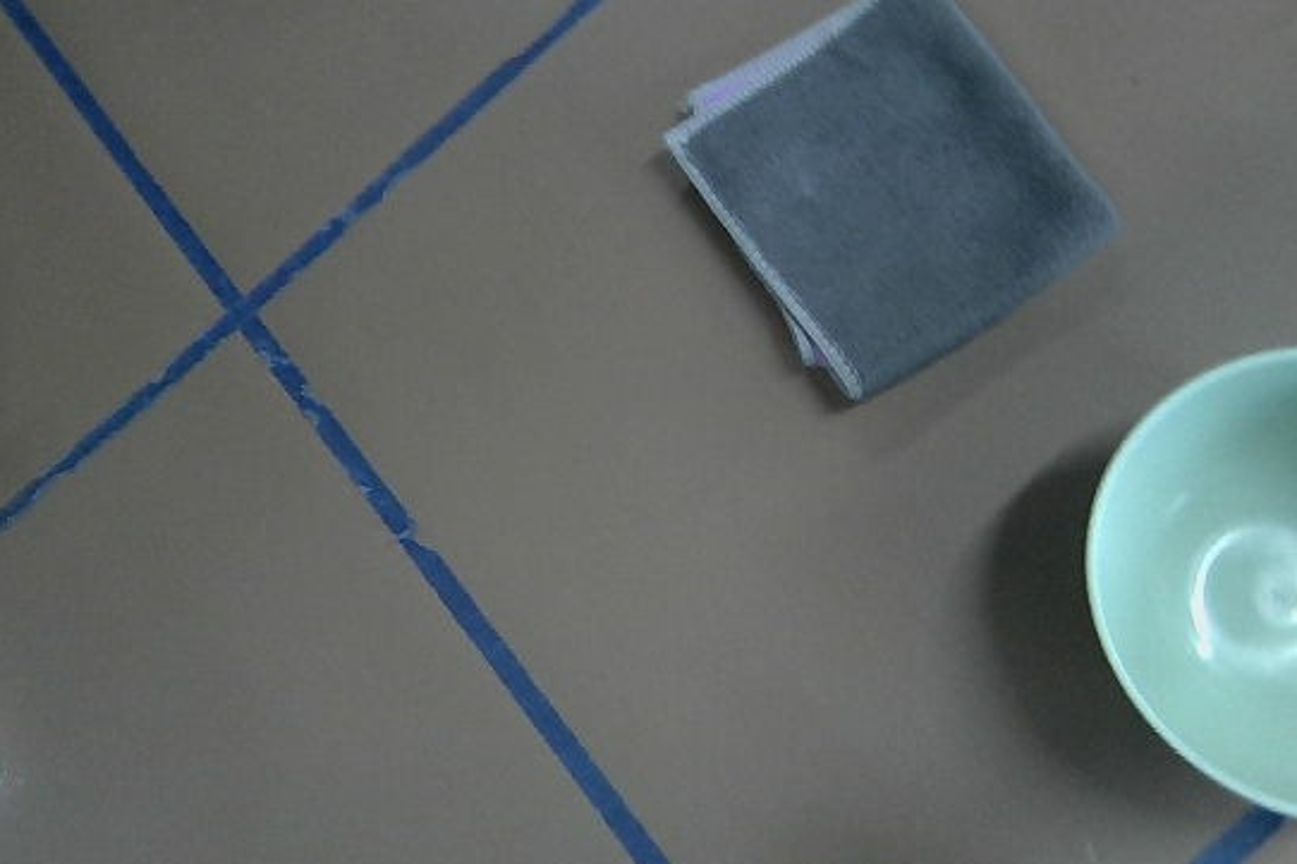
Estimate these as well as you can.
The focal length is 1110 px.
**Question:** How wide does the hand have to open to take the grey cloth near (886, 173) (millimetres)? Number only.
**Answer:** 118

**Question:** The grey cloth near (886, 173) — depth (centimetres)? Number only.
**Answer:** 41.1

